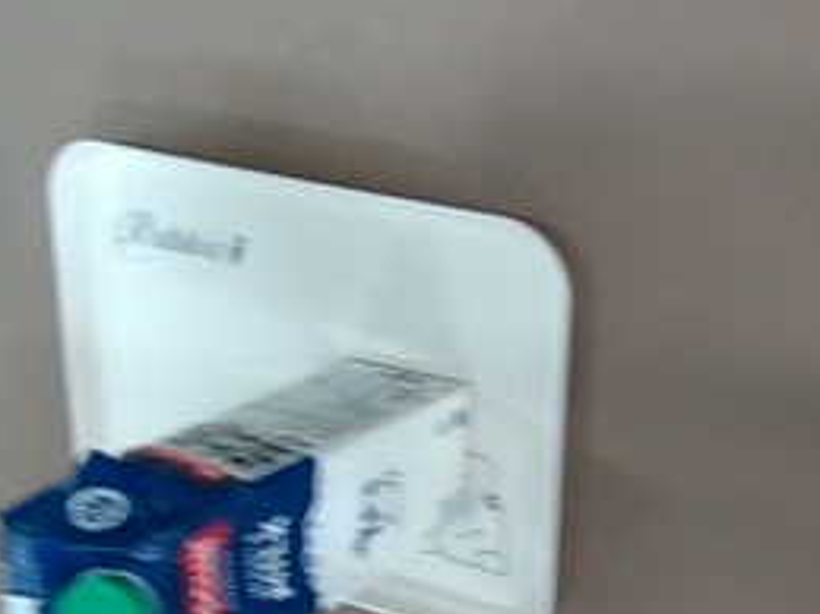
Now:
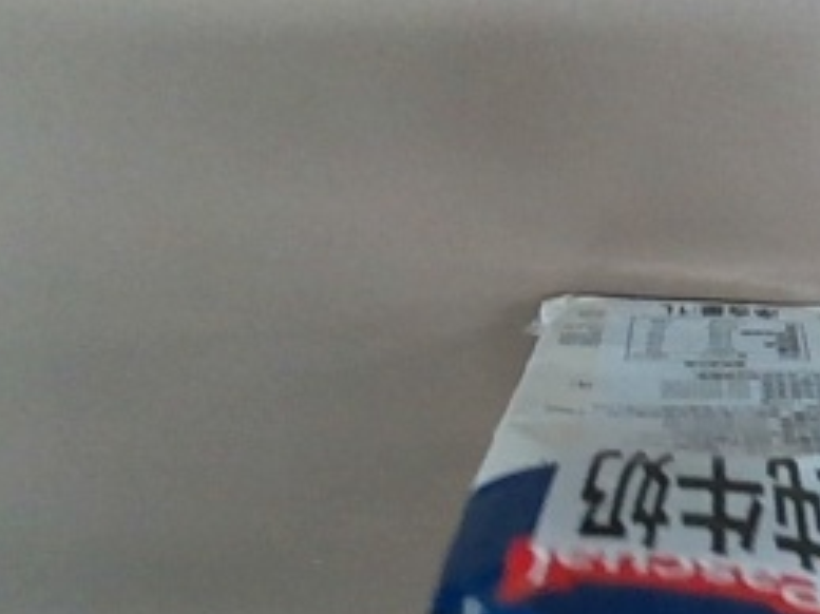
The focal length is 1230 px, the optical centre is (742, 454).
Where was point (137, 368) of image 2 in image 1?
out of view
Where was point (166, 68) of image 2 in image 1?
out of view
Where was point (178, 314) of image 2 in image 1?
out of view
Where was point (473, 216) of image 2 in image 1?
out of view
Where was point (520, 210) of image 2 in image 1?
out of view
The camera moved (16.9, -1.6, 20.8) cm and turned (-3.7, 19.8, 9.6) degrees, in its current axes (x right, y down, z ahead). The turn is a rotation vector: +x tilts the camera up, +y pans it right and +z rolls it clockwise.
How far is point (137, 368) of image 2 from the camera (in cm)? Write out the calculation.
Match in image 1: out of view, so can't triangulate
Depth ~ 30.1 cm
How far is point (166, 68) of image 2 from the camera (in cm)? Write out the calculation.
Match in image 1: out of view, so can't triangulate
Depth ~ 27.3 cm
